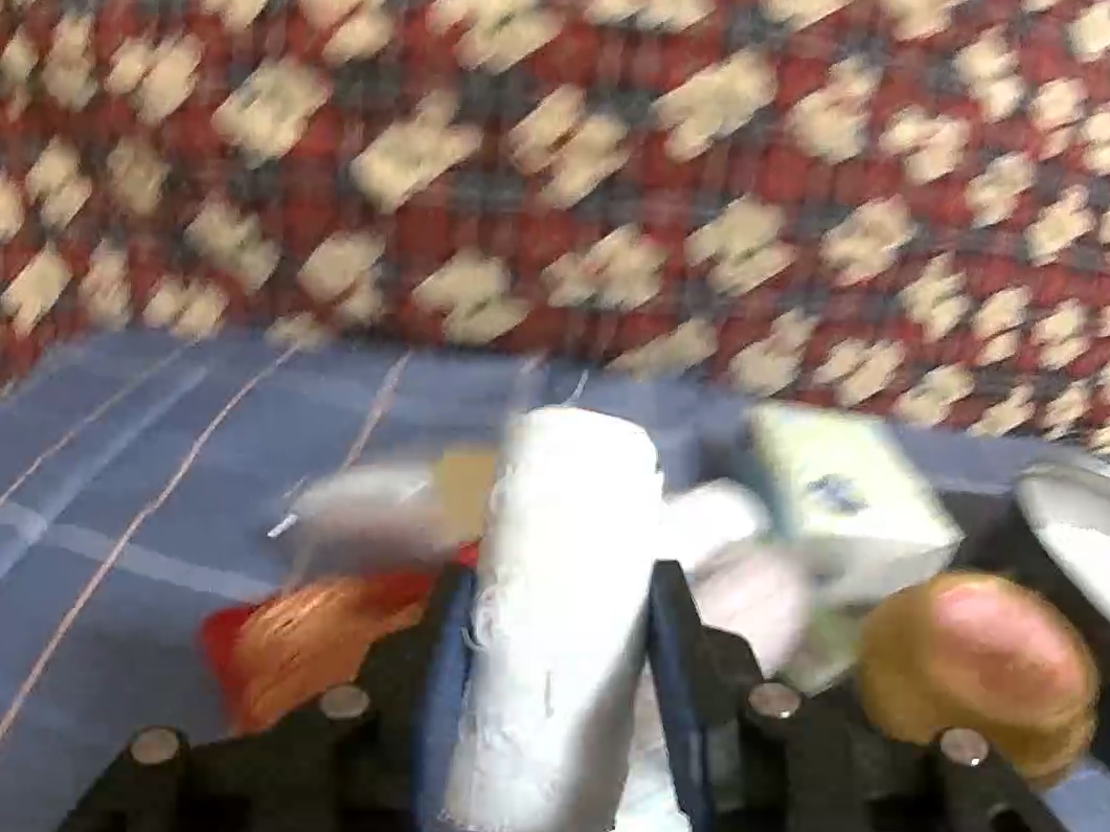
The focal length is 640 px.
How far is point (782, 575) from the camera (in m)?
0.215
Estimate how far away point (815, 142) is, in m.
0.408
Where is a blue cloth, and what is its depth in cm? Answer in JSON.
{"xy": [127, 447], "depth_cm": 31.3}
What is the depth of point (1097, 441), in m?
0.572
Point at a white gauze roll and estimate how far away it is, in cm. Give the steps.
Location: (568, 552)
Edges: (473, 615), (643, 640)
Apparent span = sqrt((643 - 473)**2 + (640 - 615)**2) = 172 px
Physical span ~ 3.0 cm
Depth = focal length * physical span / apparent span = 640 * 3.0 / 172 = 11.2 cm
